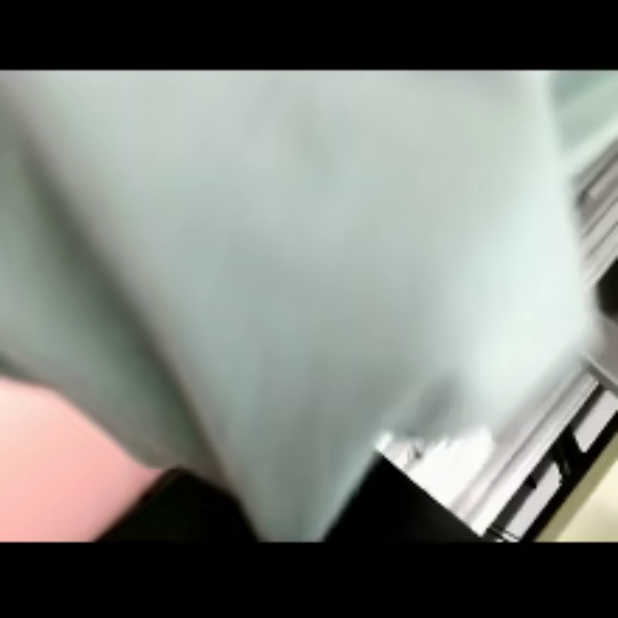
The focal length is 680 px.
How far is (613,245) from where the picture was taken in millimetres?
491

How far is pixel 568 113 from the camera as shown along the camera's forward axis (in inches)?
16.36

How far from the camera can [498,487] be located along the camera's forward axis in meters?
0.54

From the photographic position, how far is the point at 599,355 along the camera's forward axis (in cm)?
42.5

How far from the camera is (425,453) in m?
0.45

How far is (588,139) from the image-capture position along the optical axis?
1.432ft

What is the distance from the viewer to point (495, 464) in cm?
52.9

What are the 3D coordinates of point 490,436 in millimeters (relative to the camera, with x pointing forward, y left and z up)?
(507, -135, -96)

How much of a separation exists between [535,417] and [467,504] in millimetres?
90

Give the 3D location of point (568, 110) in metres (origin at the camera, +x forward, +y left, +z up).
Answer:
(0.415, -0.157, 0.120)

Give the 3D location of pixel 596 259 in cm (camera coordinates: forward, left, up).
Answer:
(48.4, -20.4, 3.5)

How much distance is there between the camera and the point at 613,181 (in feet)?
1.60

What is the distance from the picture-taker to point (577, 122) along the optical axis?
423 millimetres
